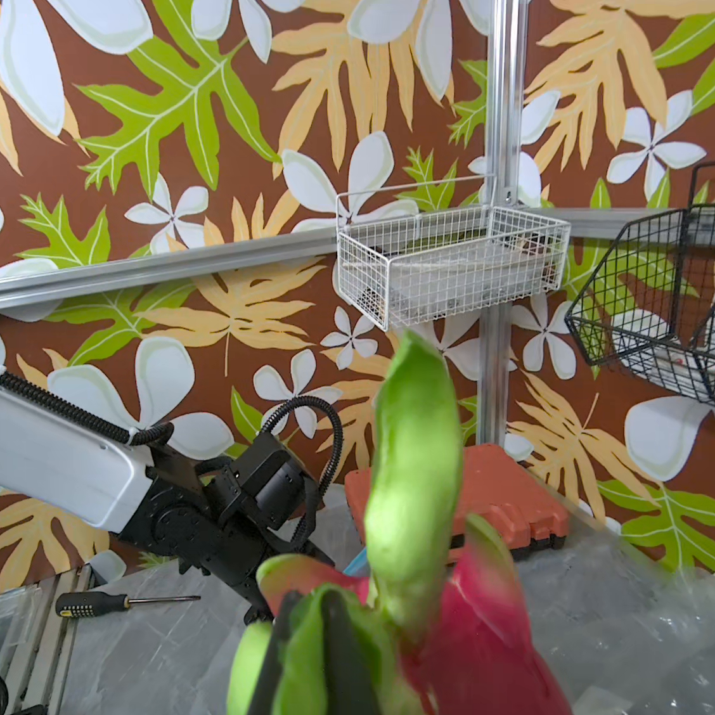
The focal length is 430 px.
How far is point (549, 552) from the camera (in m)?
0.577
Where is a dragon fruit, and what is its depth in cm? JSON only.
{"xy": [435, 695], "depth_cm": 8.2}
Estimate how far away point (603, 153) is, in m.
0.518
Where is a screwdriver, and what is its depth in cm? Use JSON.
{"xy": [76, 605], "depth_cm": 57.1}
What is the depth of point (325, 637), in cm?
7.8
